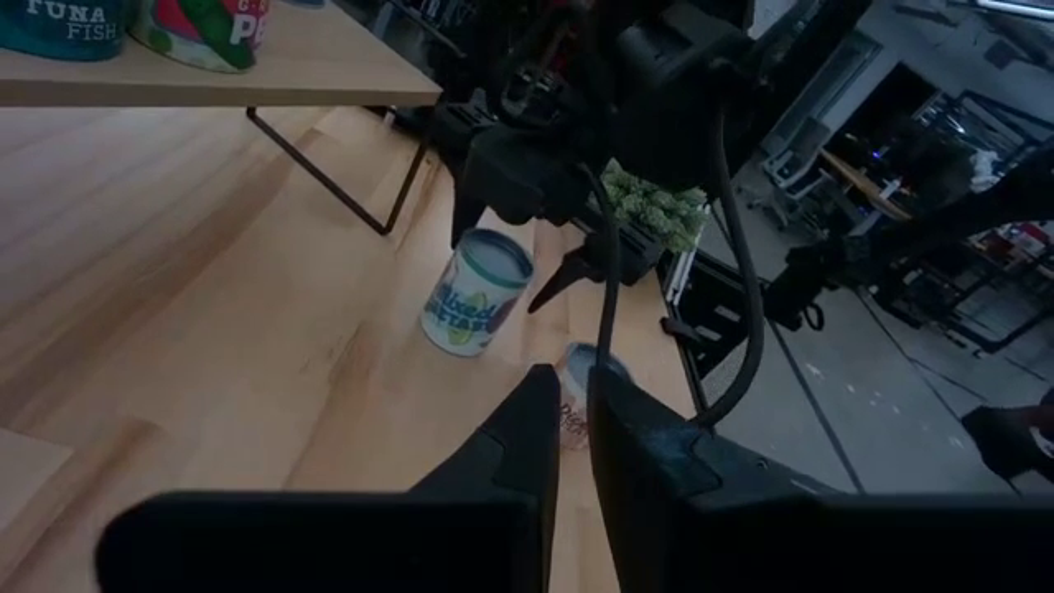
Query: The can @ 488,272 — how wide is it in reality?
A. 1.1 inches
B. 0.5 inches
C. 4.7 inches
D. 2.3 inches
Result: D
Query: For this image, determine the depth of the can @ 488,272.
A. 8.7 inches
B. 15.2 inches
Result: B
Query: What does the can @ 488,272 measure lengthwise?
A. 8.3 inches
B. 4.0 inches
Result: B
